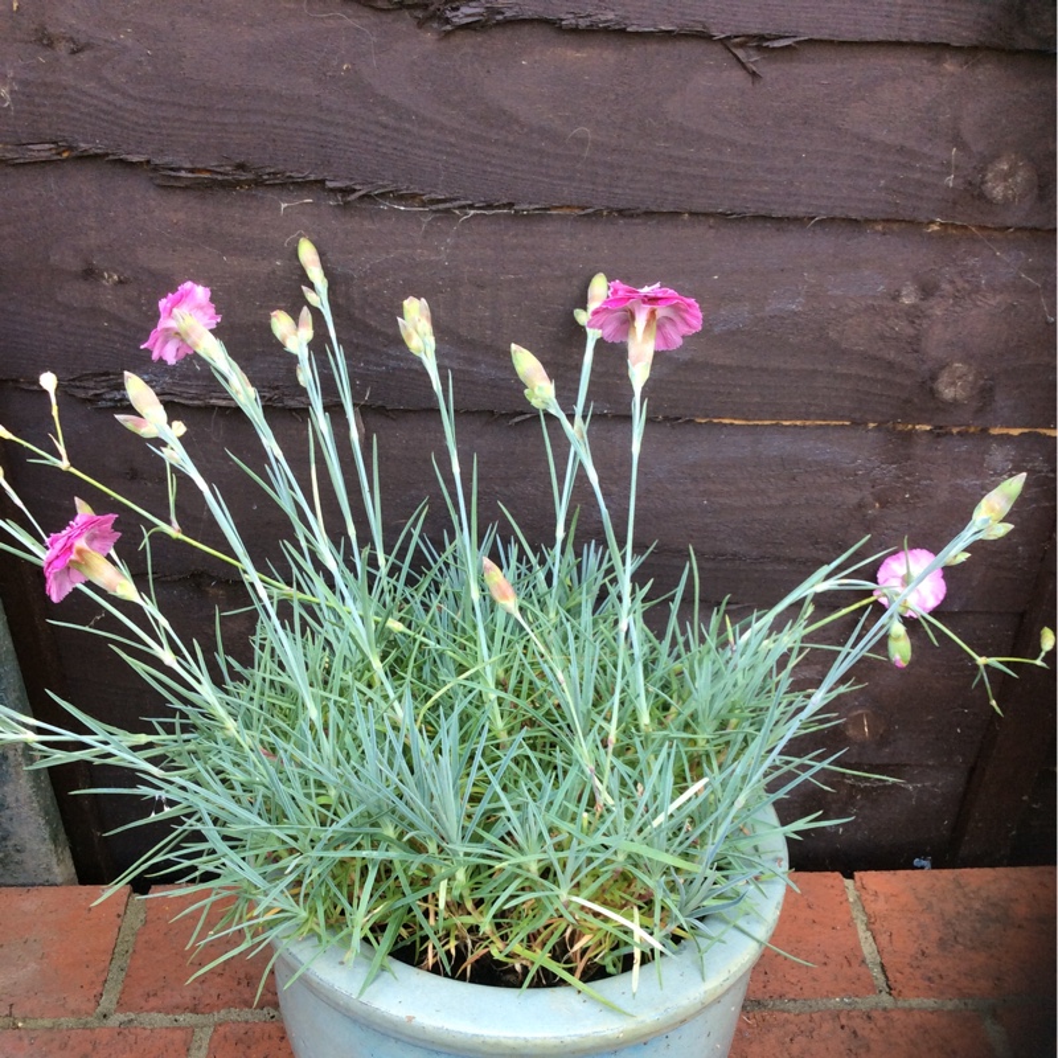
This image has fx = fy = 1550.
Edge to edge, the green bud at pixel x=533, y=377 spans 10 millimeters.
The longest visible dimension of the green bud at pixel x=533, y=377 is 28 millimeters.
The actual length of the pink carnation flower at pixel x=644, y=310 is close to 42 millimeters.
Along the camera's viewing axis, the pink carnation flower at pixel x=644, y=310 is 595 millimeters out.
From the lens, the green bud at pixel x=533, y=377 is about 593 millimeters away.
